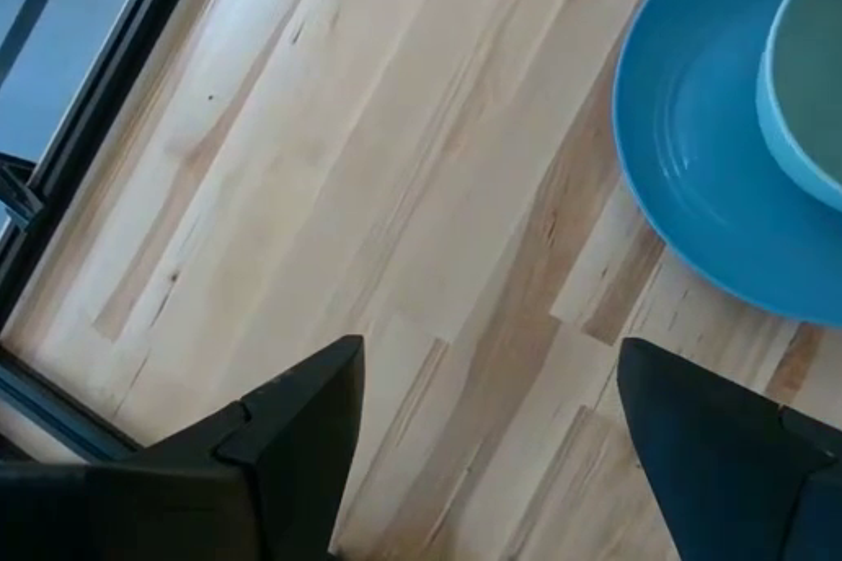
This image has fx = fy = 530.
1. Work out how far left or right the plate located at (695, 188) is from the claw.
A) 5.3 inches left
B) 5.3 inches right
B
